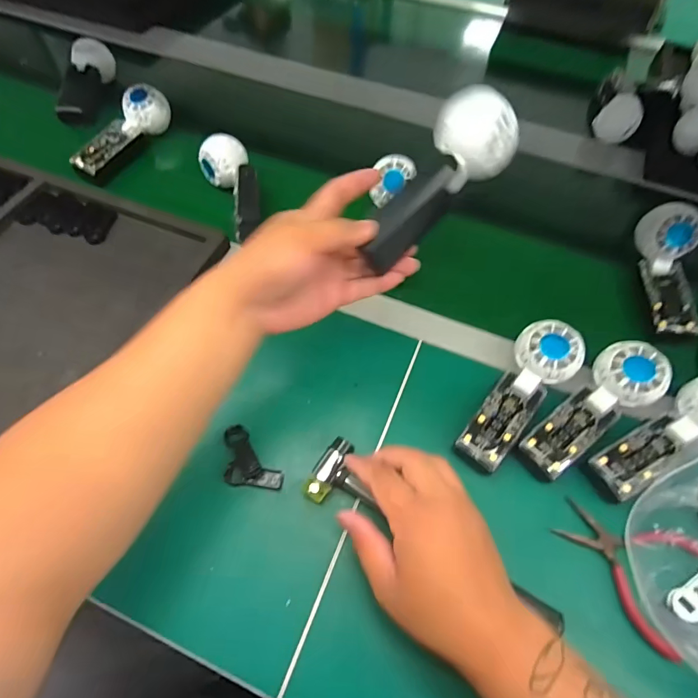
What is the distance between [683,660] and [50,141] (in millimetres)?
1281

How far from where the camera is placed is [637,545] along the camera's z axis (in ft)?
1.183

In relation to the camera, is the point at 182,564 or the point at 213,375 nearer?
the point at 213,375

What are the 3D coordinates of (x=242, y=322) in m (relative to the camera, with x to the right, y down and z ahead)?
(-0.083, -0.020, 0.325)

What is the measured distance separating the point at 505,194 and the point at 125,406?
81.0 cm

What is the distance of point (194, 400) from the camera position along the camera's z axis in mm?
311

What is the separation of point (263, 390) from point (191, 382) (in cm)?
13.6

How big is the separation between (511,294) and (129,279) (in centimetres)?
50.5

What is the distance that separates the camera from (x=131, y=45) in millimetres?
790

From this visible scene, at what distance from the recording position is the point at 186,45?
832mm

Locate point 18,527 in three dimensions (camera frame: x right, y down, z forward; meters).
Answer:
(-0.185, 0.100, 0.233)

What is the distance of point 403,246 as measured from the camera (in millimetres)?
358

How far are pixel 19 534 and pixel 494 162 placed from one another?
416 millimetres

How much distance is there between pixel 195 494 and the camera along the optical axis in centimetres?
38.2

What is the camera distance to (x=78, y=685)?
0.419m

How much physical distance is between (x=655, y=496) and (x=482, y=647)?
0.756 feet

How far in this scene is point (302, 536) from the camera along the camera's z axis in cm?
37.4

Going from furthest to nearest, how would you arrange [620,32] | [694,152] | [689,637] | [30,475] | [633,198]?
[620,32] → [633,198] → [694,152] → [689,637] → [30,475]

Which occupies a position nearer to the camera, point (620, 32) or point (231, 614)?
point (231, 614)

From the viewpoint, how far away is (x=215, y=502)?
1.256ft

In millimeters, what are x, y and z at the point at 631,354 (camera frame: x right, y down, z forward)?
(273, 5, 401)

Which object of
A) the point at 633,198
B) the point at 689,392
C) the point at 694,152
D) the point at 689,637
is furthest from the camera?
the point at 633,198
